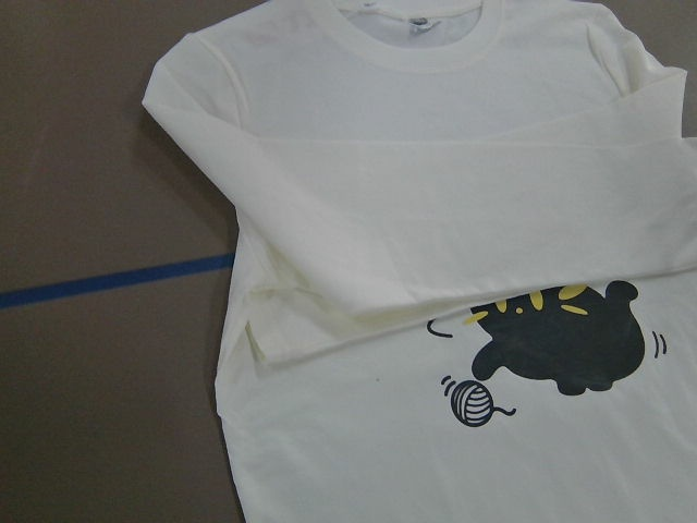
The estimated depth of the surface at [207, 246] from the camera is 342 millimeters.
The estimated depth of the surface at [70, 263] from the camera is 317 millimeters.
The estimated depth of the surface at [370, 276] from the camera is 356 millimeters.
